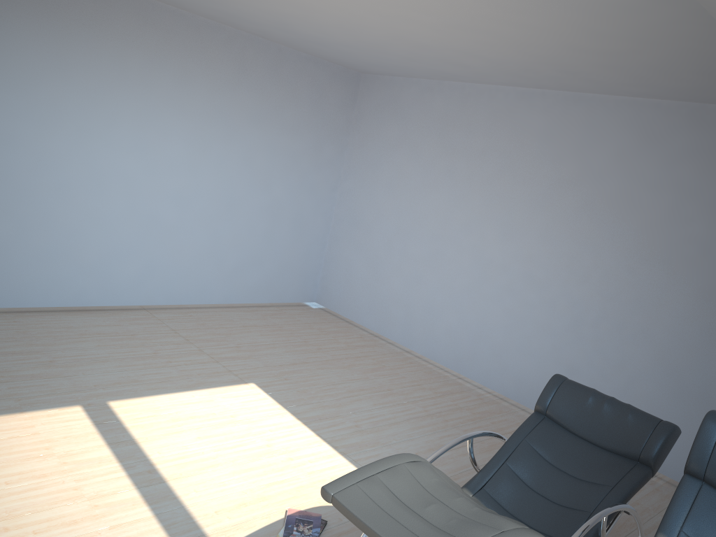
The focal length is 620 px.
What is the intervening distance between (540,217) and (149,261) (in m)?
3.85

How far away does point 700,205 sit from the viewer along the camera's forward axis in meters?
4.82

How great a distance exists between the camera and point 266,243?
7.19m

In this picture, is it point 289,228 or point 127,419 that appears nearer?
point 127,419

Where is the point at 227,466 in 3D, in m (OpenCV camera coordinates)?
(-0.79, 1.20, 3.76)

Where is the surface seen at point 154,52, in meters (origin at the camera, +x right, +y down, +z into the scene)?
(-1.88, -1.99, 5.71)

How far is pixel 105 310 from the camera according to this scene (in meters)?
6.07

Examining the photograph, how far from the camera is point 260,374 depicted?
17.4 feet

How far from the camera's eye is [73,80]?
5.30 meters

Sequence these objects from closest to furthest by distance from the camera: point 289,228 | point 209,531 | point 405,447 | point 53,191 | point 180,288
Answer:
point 209,531, point 405,447, point 53,191, point 180,288, point 289,228

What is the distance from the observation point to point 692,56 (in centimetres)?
358

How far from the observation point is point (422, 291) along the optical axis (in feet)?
22.1

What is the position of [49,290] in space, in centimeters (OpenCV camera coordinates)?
(-282, 20, 565)

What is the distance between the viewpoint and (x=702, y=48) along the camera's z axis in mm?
3373

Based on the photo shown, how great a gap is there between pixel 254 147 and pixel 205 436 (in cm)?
359

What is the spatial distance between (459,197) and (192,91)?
9.43 feet

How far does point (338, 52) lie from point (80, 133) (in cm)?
257

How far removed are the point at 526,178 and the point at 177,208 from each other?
11.4 ft

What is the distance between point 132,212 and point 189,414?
2495mm

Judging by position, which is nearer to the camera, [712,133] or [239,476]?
[239,476]

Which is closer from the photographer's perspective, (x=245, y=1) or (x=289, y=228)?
(x=245, y=1)

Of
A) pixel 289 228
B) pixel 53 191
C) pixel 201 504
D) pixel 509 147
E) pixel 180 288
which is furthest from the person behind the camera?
pixel 289 228

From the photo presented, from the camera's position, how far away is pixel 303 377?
5.46 m
